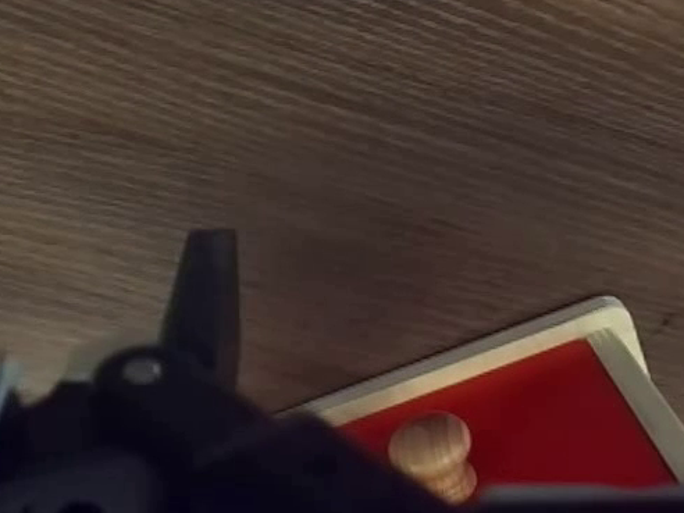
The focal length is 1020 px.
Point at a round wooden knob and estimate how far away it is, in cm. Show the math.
Position in the image: (430, 445)
Edges: (403, 426), (474, 474)
Size in the image = sqrt((474 - 403)^2 + (474 - 426)^2) = 86 px
Real size: about 2.4 cm
Distance = focal length * real size / size in the image = 1020 * 2.4 / 86 = 28.5 cm
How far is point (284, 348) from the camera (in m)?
0.343
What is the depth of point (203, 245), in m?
0.149
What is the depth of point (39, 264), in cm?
32.5
